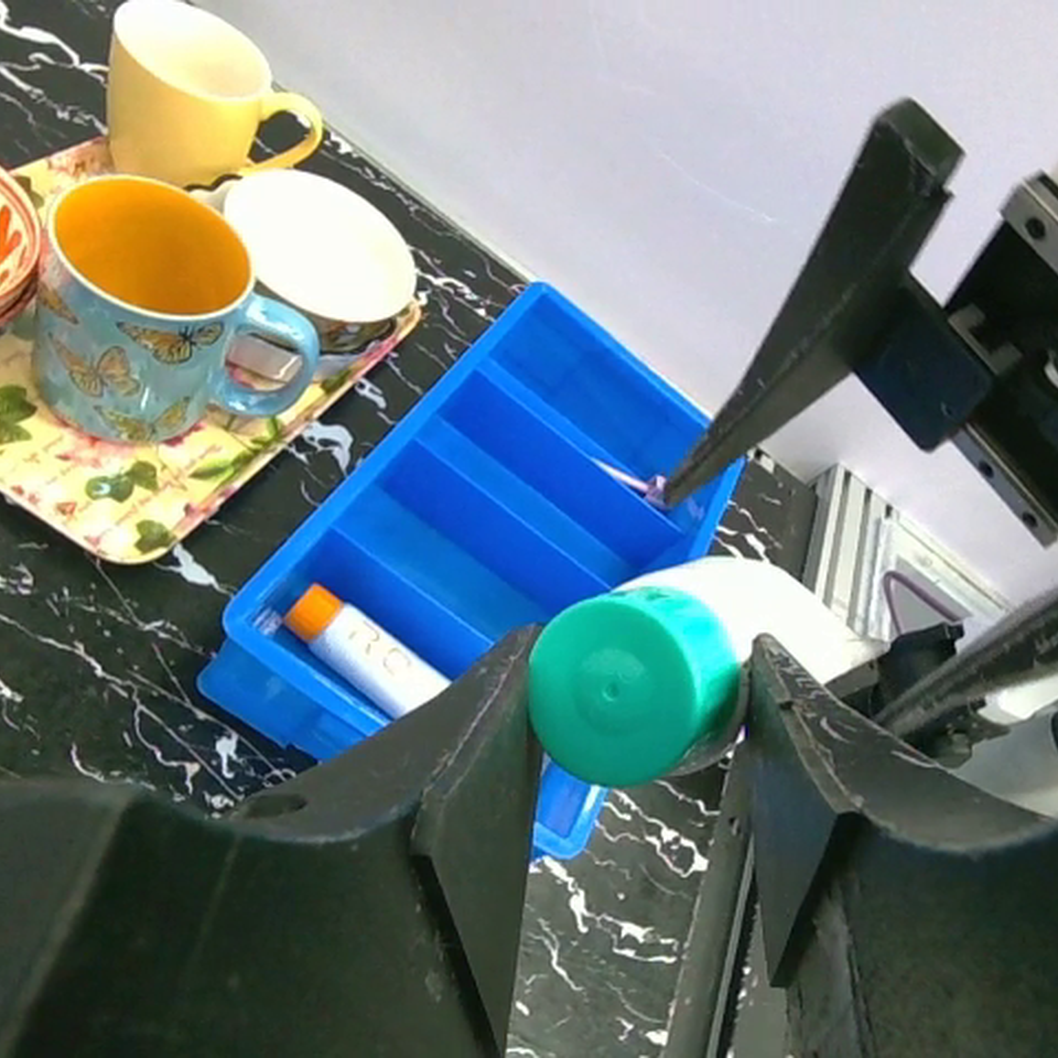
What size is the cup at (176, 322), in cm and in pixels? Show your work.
Physical size: about 12.6 cm
Edges: (176, 190), (176, 435)
Size in pixels = 435 - 190 = 245 px
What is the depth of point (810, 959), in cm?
7.9
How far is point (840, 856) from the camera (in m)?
0.067
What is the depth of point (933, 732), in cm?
56.2
